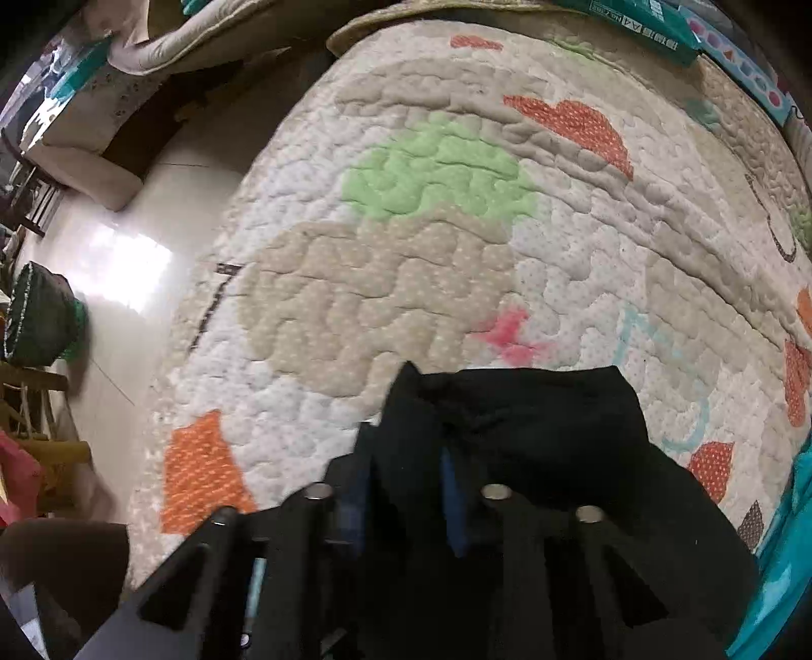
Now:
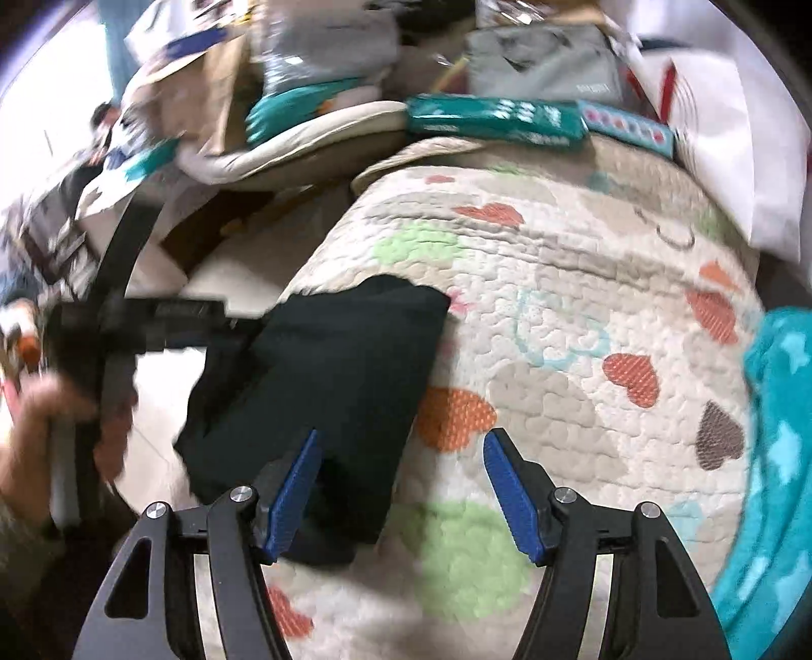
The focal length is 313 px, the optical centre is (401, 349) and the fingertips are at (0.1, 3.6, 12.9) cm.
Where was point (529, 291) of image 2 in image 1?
[635, 314]
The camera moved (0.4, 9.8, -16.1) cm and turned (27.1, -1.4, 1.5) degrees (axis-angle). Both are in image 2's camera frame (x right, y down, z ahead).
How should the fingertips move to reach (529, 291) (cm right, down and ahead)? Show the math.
Same point in image 1: (635, 314)
Lens distortion: significant, but it mostly cancels in the depth
Without the rotation = (635, 314) rotated by (-27.1, 1.4, -1.5) degrees = (662, 461)
Disparity in y = 461 - 291 = 170 px
Pixels from centre = 461 - 349 = 112 px
Depth = (focal length × move down - pixels from centre × move ahead) / disparity = (313 × 9.8 - 112 × (-16.1)) / 170 = (3067.4 - (-1803.2)) / 170 = 4870.6 / 170 = 28.7 cm
Right of the camera ≈ 12.5 cm
Down from the camera ≈ -5.8 cm
From the fingertips = (right, down, depth) - fingertips = (12.5, -5.8, 28.7) - (0.1, 3.6, 12.9) = (12.4, -9.4, 15.8) cm
Between the fingers? no
